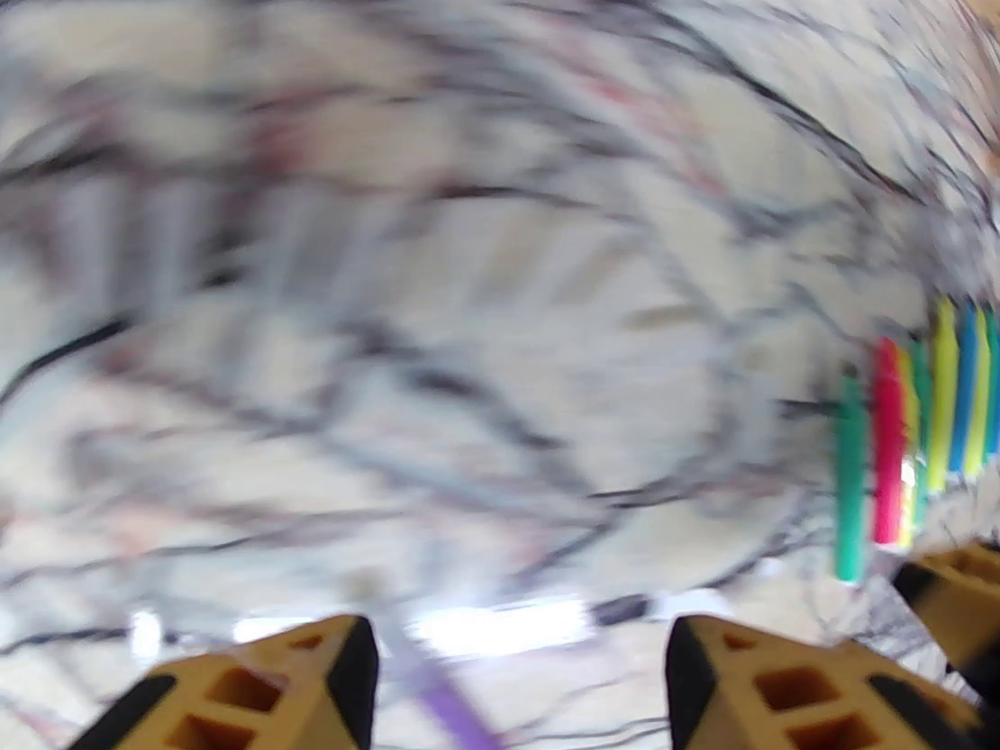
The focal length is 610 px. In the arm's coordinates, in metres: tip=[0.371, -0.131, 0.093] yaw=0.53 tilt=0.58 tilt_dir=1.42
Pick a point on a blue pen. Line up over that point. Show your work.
Blue pen: at (967, 337)
Spot straight below the gripper: (381, 493)
Error right in the image ≈ 0.363 m
Error up in the image ≈ 0.044 m
Image right, in the arm's axes = (cos(yaw), sin(yaw)) = (cos(0.53), sin(0.53)) = (0.863, 0.506)
Image up, in the arm's axes = (-sin(yaw), cos(yaw)) = (-0.506, 0.863)
Move = error right · image right + error up · image up = 0.363 · (0.863, 0.506) + 0.044 · (-0.506, 0.863) = (0.291, 0.222) m
New position = tip + move = (0.371, -0.131) + (0.291, 0.222) = (0.662, 0.091) m
Length of the move = √(0.291² + 0.222²) = 0.366 m
Lined up before the move (within 0.02 m)? 0.366 ≥ 0.02, so no
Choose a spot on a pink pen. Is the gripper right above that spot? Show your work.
Pink pen: at (886, 382)
Spot straight below the gripper: (381, 493)
Error right in the image ≈ 0.244 m
Error up in the image ≈ 0.021 m
Image right, in the arm's axes = (cos(yaw), sin(yaw)) = (cos(0.53), sin(0.53)) = (0.863, 0.506)
Image up, in the arm's axes = (-sin(yaw), cos(yaw)) = (-0.506, 0.863)
Move = error right · image right + error up · image up = 0.244 · (0.863, 0.506) + 0.021 · (-0.506, 0.863) = (0.200, 0.142) m
New position = tip + move = (0.371, -0.131) + (0.200, 0.142) = (0.571, 0.011) m
Length of the move = √(0.200² + 0.142²) = 0.245 m
Lined up (within 0.02 m)? 0.245 ≥ 0.02, so no
